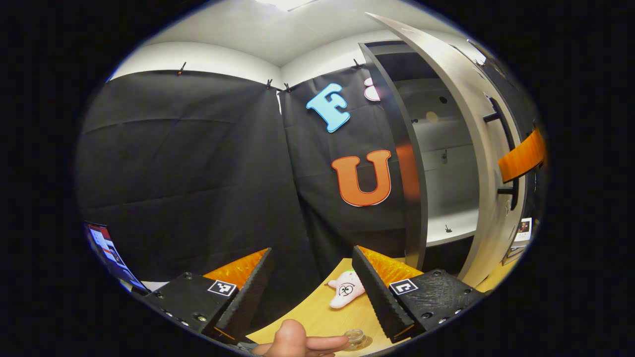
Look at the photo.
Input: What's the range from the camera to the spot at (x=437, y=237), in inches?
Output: 10.6 inches from the camera.
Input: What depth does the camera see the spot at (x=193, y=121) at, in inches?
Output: The camera is 21.2 inches from the spot at (x=193, y=121).
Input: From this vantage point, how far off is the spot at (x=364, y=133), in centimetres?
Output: 82.0 centimetres or so.
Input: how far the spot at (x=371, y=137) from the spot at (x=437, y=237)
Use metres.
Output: I'd say 0.684 metres.
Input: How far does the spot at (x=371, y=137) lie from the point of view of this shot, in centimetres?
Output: 80.4 centimetres or so.
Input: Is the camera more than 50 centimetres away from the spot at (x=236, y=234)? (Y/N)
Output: Y.
